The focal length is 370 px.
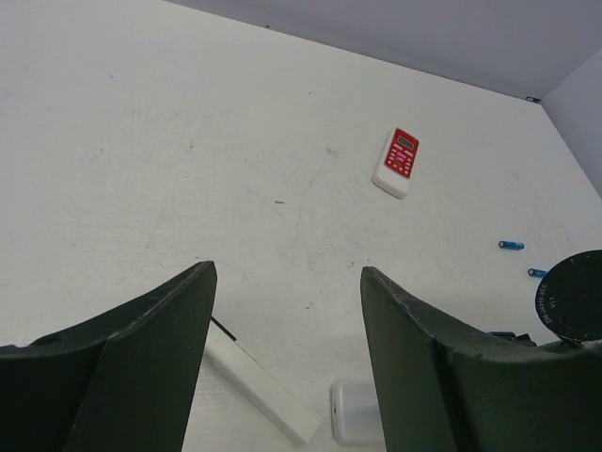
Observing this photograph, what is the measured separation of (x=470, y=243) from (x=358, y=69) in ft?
1.158

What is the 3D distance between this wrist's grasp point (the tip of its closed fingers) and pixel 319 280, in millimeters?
264

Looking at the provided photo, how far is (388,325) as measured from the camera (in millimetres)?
101

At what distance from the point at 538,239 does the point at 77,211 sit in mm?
651

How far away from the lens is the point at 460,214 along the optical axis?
1.821 ft

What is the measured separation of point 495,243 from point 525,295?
8.3cm

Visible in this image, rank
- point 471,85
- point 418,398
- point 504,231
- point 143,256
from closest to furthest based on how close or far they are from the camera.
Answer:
point 418,398 < point 143,256 < point 504,231 < point 471,85

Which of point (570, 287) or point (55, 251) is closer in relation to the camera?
point (570, 287)

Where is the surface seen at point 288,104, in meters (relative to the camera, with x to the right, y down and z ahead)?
(-0.016, -0.182, 0.534)

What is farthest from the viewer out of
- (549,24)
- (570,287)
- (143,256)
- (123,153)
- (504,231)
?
(549,24)

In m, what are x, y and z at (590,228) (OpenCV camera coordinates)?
(0.535, -0.004, 0.672)

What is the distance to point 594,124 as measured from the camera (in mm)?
792

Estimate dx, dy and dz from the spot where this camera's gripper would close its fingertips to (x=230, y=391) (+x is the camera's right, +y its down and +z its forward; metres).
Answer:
(-0.055, 0.123, 0.172)

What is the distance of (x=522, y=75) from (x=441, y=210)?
52.2 centimetres

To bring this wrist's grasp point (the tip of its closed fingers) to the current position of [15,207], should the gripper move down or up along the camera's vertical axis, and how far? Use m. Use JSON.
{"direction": "up", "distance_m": 0.038}

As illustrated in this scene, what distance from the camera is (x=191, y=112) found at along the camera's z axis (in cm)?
46.0

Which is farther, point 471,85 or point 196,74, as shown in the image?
point 471,85

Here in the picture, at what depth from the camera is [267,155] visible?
47.1cm

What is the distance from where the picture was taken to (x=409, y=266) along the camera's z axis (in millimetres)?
467

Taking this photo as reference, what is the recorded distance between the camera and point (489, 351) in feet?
0.216

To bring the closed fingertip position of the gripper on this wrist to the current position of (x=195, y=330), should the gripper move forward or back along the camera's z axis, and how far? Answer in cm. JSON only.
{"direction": "back", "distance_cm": 2.6}

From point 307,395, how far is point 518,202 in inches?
19.96

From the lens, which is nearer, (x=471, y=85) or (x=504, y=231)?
(x=504, y=231)

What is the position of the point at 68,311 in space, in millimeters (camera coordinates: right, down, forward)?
(-193, 67, 306)

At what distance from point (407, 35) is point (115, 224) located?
632mm

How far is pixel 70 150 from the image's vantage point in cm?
37.6

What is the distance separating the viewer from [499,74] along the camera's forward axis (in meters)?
0.816
